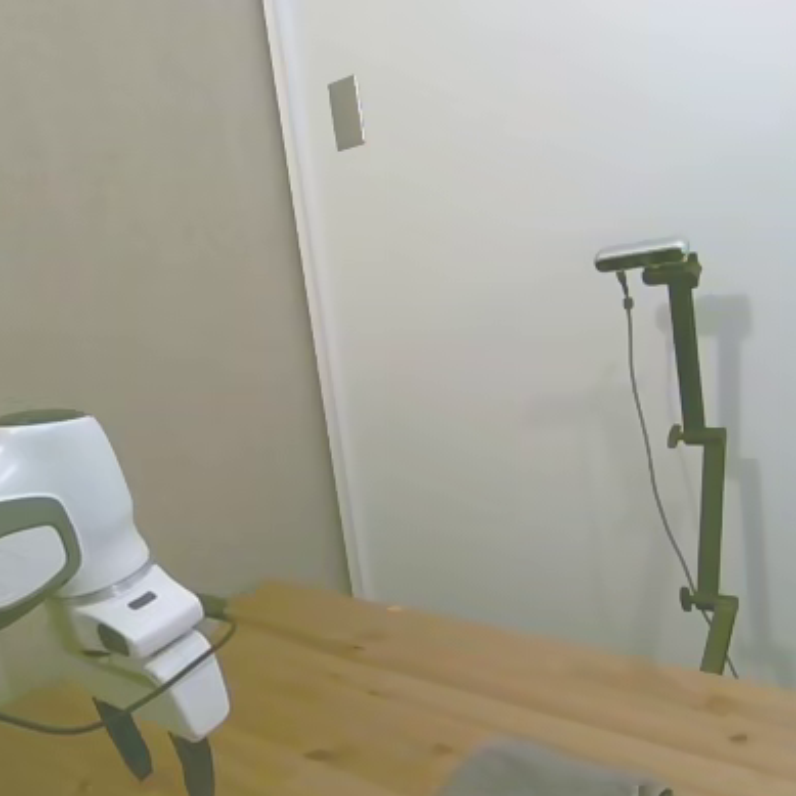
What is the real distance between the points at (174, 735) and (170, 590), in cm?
12.1
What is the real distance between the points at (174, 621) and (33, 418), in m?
0.18
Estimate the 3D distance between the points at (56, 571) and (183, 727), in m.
0.15
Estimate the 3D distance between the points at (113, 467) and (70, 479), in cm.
3.8
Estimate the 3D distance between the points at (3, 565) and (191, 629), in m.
0.14
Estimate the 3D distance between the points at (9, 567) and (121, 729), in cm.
24.8
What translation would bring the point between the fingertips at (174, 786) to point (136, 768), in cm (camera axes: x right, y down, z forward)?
-3.9, -1.1, 1.5
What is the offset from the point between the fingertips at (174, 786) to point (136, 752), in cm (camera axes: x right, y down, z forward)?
-3.9, -2.6, 1.3
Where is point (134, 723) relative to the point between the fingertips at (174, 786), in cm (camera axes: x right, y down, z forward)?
-3.9, -5.3, 0.9
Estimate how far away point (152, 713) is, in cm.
63.5
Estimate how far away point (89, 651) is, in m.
0.63
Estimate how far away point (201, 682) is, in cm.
60.4
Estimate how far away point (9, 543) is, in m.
0.52
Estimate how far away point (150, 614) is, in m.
0.59
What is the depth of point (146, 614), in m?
0.59
